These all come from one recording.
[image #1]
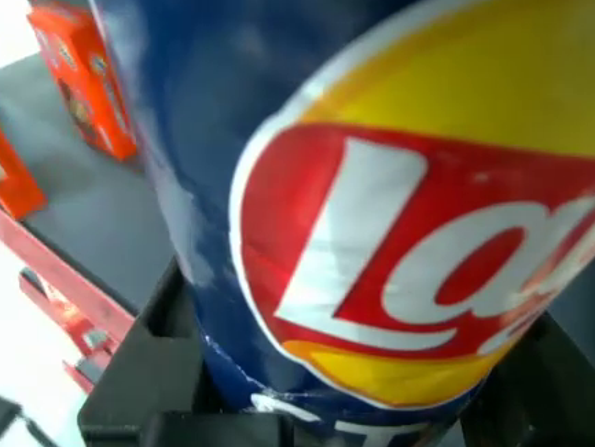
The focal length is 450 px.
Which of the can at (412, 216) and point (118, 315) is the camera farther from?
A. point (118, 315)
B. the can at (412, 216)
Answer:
A.
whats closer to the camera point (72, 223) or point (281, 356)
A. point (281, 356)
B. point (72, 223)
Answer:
A.
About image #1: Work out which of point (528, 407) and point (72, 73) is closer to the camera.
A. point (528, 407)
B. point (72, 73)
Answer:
A.
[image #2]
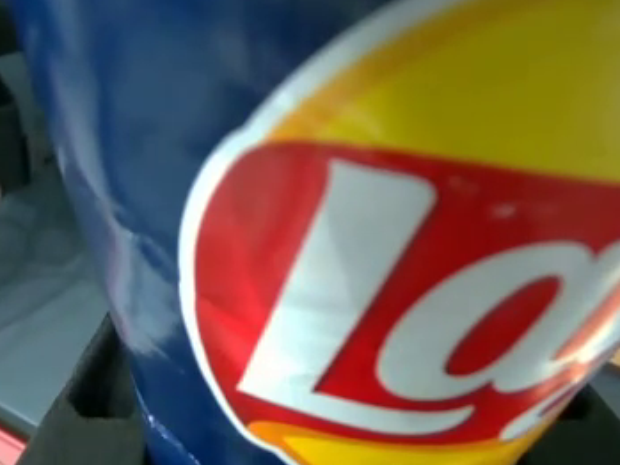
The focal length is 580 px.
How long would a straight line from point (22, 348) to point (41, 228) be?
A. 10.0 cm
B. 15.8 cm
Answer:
A.
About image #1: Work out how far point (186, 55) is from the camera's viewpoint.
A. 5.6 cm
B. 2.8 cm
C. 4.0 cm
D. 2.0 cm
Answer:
C.
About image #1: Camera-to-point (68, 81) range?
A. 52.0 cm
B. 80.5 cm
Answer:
A.
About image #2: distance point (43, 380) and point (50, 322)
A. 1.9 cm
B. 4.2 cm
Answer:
B.
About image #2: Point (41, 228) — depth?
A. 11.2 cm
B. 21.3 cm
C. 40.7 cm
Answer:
C.
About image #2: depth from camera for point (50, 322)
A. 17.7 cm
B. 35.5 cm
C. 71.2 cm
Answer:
B.
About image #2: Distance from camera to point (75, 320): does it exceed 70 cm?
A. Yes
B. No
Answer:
B.
